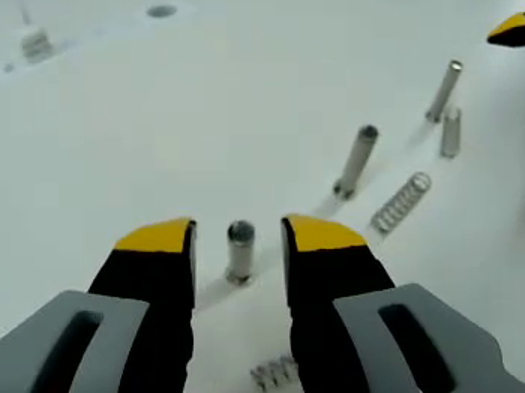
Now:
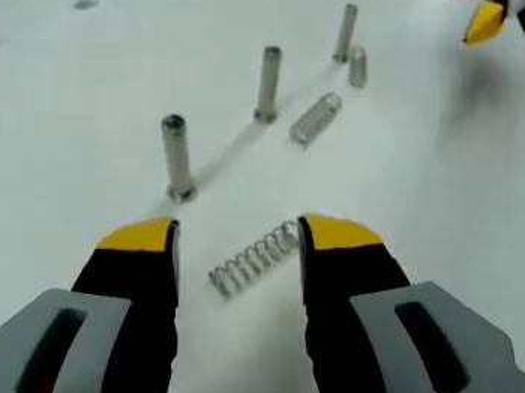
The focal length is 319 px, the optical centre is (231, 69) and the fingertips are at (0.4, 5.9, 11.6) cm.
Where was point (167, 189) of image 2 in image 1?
[226, 273]
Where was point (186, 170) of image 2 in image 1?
[248, 266]
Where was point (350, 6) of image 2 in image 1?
[453, 63]
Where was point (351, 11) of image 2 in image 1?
[455, 69]
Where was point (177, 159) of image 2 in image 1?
[240, 259]
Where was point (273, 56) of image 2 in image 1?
[368, 138]
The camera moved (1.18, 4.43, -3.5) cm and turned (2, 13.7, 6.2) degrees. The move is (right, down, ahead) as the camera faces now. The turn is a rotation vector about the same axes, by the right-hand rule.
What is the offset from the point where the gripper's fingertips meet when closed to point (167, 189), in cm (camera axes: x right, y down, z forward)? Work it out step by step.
Match in image 1: (226, 273)
Lens distortion: too large to triangulate
Depth by eye ≈ 18.0 cm
Right of the camera ≈ -3.9 cm
Down from the camera ≈ 7.2 cm
Offset = (right, down, depth) - fingertips = (-3.9, 7.2, 18.0) - (0.4, 5.9, 11.6) = (-4.3, 1.3, 6.4) cm
Between the fingers? no
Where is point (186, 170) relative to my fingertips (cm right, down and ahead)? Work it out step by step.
Match in image 1: (248, 266)
Lens distortion: too large to triangulate
Depth by eye ≈ 16.3 cm
Right of the camera ≈ -2.4 cm
Down from the camera ≈ 5.3 cm
Offset = (right, down, depth) - fingertips = (-2.4, 5.3, 16.3) - (0.4, 5.9, 11.6) = (-2.8, -0.6, 4.7) cm
Between the fingers? no
